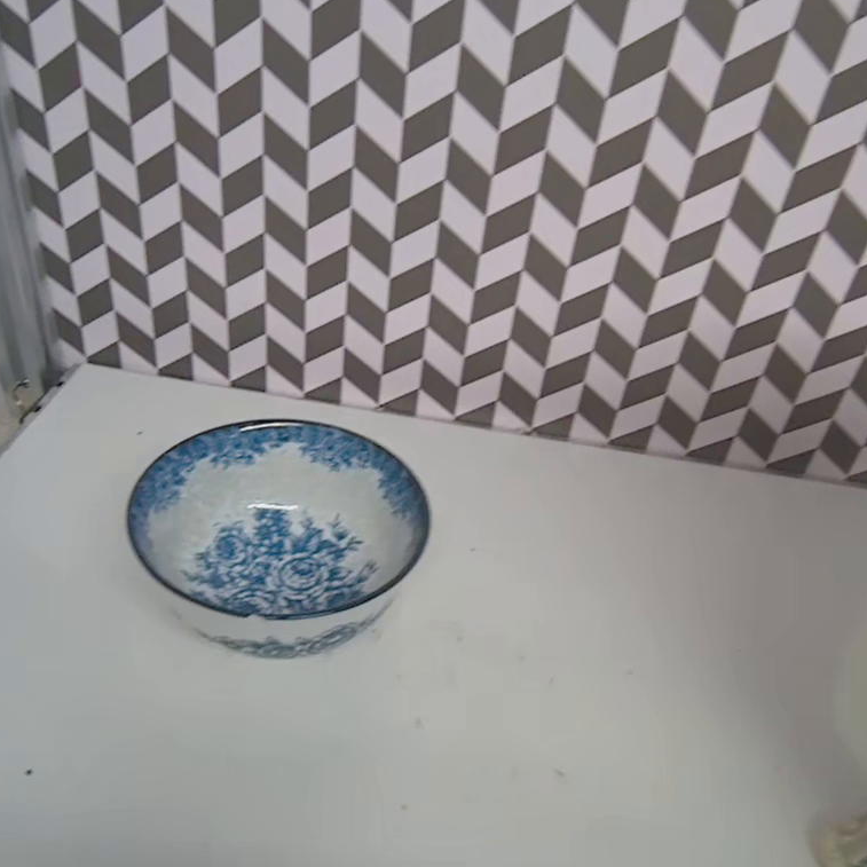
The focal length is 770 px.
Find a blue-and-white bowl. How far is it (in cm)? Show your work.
Pixel: (280, 536)
Opposite edges: (201, 607), (356, 433)
Apparent size = sqrt((356 - 201)**2 + (607 - 433)**2) = 233 px
Real size ~ 10.0 cm
Depth = focal length * real size / apparent size = 770 * 10.0 / 233 = 33.0 cm
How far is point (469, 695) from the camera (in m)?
0.31
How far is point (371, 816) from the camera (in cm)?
27.1
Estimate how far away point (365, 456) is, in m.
0.34
